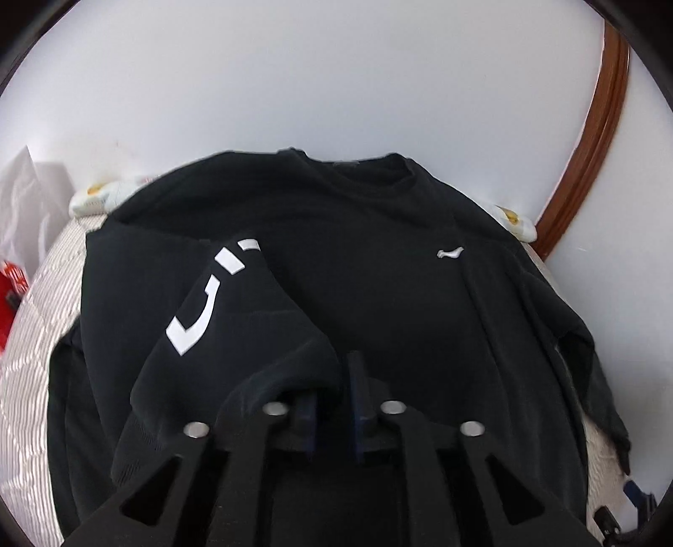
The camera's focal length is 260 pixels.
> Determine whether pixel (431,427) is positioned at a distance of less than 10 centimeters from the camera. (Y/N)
Y
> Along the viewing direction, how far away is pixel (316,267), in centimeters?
23.6
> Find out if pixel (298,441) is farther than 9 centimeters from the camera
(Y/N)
N
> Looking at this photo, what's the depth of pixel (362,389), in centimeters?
8.4
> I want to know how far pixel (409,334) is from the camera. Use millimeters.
217
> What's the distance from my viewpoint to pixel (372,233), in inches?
11.0
